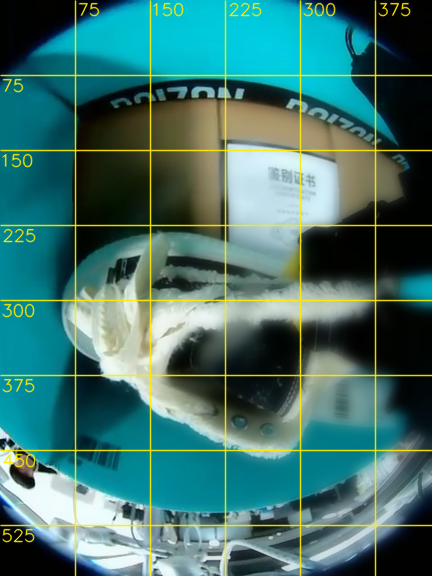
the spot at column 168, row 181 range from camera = 0.135 metres
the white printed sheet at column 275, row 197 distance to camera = 0.142 metres
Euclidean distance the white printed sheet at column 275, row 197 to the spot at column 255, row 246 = 0.047 metres
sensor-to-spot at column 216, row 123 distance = 0.116 metres
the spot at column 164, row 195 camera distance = 0.139 metres
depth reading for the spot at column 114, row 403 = 0.126 metres
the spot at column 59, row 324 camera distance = 0.116 metres
